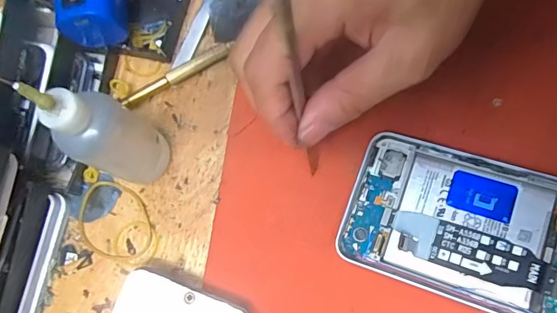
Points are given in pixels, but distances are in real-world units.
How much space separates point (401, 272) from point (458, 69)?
0.128 meters

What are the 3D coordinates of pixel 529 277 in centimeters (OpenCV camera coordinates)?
(12.6, 6.1, 20.6)

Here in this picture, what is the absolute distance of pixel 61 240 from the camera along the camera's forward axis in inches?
10.86

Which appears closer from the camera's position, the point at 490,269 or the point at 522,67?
the point at 490,269

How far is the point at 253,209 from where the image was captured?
26.0 cm

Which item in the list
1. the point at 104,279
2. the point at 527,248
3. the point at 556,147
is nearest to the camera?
the point at 527,248

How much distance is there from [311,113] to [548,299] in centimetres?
15.0

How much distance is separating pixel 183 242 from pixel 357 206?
10.9cm

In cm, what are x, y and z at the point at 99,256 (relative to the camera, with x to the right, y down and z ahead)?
(-11.0, 6.2, 27.1)

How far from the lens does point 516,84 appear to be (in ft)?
0.821

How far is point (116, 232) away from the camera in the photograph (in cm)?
27.4

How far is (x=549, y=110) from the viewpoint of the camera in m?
0.243

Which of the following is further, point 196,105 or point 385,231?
point 196,105

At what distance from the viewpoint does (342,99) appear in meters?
0.200

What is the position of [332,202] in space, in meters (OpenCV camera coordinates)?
(0.033, 0.028, 0.258)

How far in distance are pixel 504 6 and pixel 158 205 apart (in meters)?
0.249

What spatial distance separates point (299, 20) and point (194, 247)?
15.3 cm

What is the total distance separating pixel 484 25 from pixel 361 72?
0.122 metres

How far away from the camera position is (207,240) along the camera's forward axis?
26.4 cm

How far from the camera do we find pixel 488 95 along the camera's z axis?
0.825ft

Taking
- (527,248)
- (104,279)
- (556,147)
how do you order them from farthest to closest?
1. (104,279)
2. (556,147)
3. (527,248)

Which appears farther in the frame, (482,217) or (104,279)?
(104,279)

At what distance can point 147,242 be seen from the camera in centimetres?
27.0
